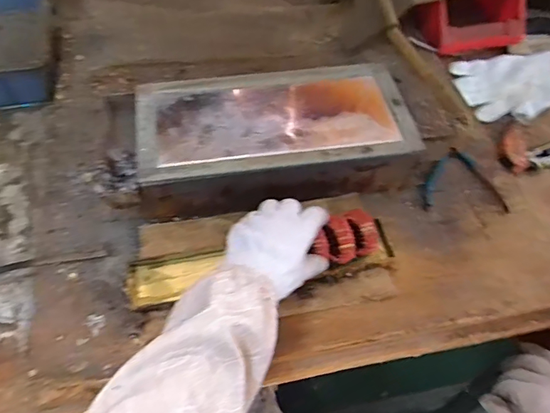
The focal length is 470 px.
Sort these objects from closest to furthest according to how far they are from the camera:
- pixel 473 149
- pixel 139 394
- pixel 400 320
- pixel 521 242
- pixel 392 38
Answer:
1. pixel 139 394
2. pixel 400 320
3. pixel 521 242
4. pixel 473 149
5. pixel 392 38

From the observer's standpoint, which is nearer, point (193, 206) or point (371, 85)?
point (193, 206)

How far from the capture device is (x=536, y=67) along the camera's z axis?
790mm

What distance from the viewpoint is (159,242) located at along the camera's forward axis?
0.558 m

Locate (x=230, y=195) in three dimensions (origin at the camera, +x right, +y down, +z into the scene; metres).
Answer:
(-0.053, -0.013, 0.555)

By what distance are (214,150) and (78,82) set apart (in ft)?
1.062

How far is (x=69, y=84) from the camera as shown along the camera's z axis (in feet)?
2.376

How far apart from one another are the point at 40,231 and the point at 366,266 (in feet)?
1.317

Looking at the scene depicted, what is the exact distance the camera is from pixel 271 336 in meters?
0.375

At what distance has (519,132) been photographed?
689 mm

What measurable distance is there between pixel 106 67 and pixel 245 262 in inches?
19.72

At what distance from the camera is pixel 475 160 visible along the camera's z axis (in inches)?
25.50

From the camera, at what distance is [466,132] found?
65.6cm

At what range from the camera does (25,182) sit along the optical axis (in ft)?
2.068

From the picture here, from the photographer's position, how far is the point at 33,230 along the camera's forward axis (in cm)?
59.0

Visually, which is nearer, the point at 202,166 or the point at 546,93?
the point at 202,166

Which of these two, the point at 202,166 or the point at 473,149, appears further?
the point at 473,149

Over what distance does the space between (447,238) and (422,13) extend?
1.535ft

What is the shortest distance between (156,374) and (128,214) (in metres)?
0.303

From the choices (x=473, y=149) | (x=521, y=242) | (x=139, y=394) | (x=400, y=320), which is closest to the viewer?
(x=139, y=394)

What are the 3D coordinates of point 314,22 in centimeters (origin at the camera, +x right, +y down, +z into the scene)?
(7.0, -32.3, 82.2)

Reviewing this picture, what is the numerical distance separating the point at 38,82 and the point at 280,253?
50.1 centimetres

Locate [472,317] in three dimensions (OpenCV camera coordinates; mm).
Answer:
(219, 123, 519)
